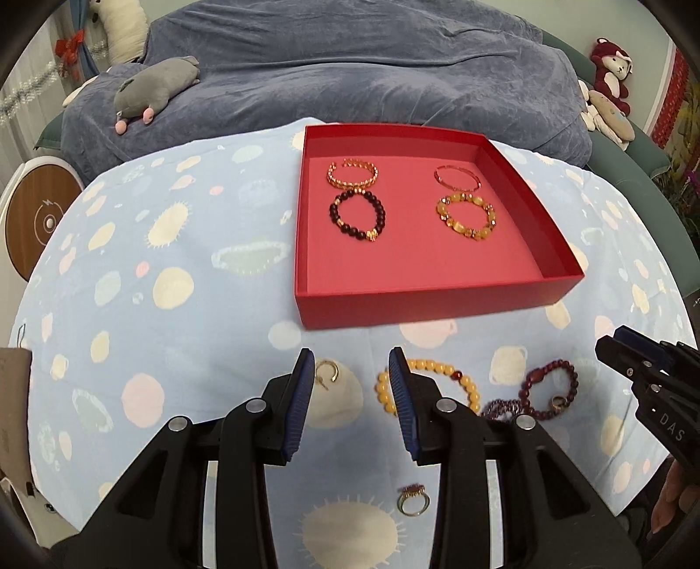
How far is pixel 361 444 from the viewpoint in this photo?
0.151 metres

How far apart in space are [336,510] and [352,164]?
0.343 meters

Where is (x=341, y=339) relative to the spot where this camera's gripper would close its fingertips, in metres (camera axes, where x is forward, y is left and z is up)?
(0.061, 0.007, -0.005)

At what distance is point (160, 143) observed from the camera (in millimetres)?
640

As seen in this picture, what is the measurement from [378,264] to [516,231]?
6.83 inches

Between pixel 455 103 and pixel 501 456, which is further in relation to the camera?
pixel 455 103

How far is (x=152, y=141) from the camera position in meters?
0.628

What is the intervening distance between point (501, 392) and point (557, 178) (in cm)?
41.7

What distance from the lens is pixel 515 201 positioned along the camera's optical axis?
26.0 cm

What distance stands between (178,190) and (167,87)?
0.785 metres

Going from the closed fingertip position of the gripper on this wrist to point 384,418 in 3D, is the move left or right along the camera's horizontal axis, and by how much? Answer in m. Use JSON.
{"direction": "right", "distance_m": 0.023}

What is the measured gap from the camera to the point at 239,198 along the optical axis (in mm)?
275

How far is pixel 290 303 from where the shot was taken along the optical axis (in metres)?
0.206

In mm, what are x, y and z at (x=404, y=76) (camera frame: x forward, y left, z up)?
(716, -186, 718)

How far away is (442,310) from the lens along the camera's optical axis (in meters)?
0.185

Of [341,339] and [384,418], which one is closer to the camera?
[384,418]

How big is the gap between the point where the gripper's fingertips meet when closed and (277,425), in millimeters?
64

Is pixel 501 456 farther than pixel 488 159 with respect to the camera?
No

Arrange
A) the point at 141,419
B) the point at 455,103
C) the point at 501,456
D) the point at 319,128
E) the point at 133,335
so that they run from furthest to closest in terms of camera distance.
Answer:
the point at 455,103, the point at 319,128, the point at 133,335, the point at 141,419, the point at 501,456

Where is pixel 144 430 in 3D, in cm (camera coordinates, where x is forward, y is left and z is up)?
(13.9, 16.0, -11.2)

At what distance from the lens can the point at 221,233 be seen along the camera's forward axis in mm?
245

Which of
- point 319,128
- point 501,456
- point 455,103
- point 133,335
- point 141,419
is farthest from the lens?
point 455,103

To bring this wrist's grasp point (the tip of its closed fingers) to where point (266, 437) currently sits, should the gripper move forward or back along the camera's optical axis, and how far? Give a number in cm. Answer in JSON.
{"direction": "back", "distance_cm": 6.4}

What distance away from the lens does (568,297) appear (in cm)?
21.6

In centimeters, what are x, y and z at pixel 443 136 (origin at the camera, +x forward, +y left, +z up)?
(30.1, -12.2, 19.4)

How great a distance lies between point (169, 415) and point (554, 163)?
0.689 m

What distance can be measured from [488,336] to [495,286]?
0.053 meters
